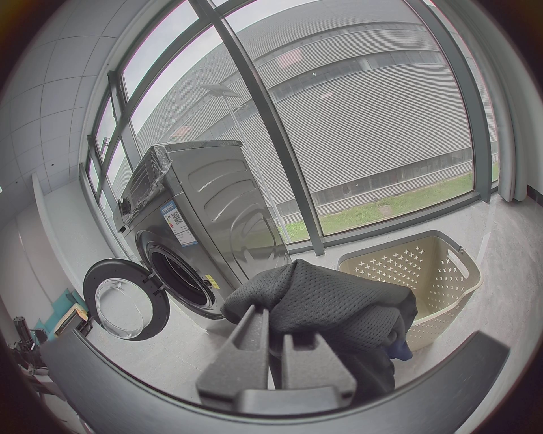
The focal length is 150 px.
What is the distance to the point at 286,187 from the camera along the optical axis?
964mm

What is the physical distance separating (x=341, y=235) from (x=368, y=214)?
245mm

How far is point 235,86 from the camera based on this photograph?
746 millimetres

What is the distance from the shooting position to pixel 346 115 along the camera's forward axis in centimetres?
70.2

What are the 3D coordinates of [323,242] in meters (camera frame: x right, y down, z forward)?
(0.371, 0.185, 1.007)

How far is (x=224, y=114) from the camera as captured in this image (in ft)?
2.762

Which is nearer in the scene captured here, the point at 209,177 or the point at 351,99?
the point at 209,177

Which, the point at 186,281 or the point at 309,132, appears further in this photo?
the point at 309,132

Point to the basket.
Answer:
(453,277)

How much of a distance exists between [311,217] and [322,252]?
0.285 m

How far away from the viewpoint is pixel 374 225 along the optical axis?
35.91 inches

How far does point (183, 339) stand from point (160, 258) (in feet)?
2.092

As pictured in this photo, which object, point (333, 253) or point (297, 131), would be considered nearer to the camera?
point (297, 131)

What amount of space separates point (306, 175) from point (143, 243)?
3.091ft

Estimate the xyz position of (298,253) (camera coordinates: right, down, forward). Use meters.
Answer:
(0.211, 0.288, 1.107)

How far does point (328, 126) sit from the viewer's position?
759mm

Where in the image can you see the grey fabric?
(328,305)

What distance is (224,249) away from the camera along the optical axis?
14.10 inches

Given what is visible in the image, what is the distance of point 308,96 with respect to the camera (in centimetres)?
70.8
